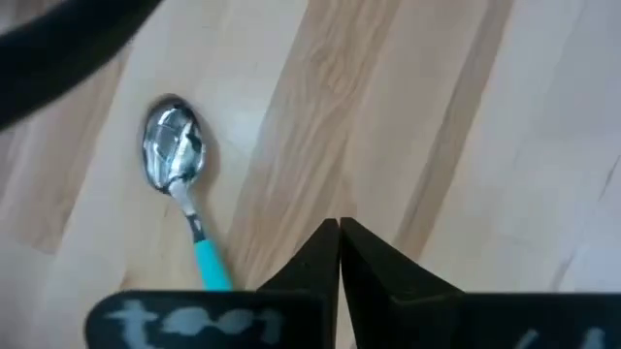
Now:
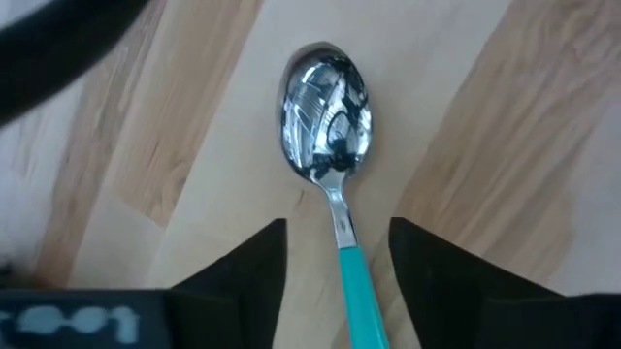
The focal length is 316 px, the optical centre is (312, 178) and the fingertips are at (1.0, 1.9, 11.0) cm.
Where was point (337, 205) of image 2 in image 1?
[189, 210]
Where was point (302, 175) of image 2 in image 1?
[163, 194]
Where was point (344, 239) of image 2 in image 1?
[197, 235]
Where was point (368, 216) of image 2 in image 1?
[215, 216]
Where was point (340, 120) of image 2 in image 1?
[188, 151]
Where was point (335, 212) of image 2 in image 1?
[188, 216]
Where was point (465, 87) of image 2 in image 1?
[268, 114]
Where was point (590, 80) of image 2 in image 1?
[340, 103]
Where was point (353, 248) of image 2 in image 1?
[204, 240]
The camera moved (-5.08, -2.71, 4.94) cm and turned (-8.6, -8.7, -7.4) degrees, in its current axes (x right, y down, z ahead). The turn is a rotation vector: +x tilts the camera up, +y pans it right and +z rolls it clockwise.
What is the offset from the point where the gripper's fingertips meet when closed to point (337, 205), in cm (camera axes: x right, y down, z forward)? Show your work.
In image 1: (189, 210)
Lens distortion: small
With the camera's turn undone = (189, 210) rotated by (8.6, 8.7, 7.4) degrees = (242, 150)
Disparity in x = 242 − 337 = -95 px
Pixels from centre = 242 − 312 = -70 px
Depth = (focal length × move right − pixels from centre × move ahead) ÷ disparity = (316 × (-5.08) − (-70) × 4.94) ÷ (-95) = (-1605.28 − (-345.8)) ÷ (-95) = -1259.48 ÷ (-95) = 13.3 cm
Right of the camera = (x − centre x) × depth ÷ focal length = (337 − 312) × 13.3 ÷ 316 = 1.1 cm
Down from the camera = (y − centre y) × depth ÷ focal length = (205 − 178) × 13.3 ÷ 316 = 1.1 cm
Offset = (right, down, depth) − fingertips = (1.1, 1.1, 13.3) − (1.0, 1.9, 11.0) = (0.1, -0.8, 2.3) cm
Is that point where the fingertips would close? no
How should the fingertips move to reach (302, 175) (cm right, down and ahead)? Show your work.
In image 1: (163, 194)
Lens distortion: small
With the camera's turn undone = (163, 194) rotated by (8.6, 8.7, 7.4) degrees = (219, 131)
Disparity in x = 219 − 302 = -83 px
Pixels from centre = 219 − 312 = -93 px
Depth = (focal length × move right − pixels from centre × move ahead) ÷ disparity = (316 × (-5.08) − (-93) × 4.94) ÷ (-83) = (-1605.28 − (-459.42)) ÷ (-83) = -1145.86 ÷ (-83) = 13.8 cm
Right of the camera = (x − centre x) × depth ÷ focal length = (302 − 312) × 13.8 ÷ 316 = -0.4 cm
Down from the camera = (y − centre y) × depth ÷ focal length = (175 − 178) × 13.8 ÷ 316 = -0.1 cm
Offset = (right, down, depth) − fingertips = (-0.4, -0.1, 13.8) − (1.0, 1.9, 11.0) = (-1.4, -2.0, 2.8) cm
Is that point where the fingertips would close? no
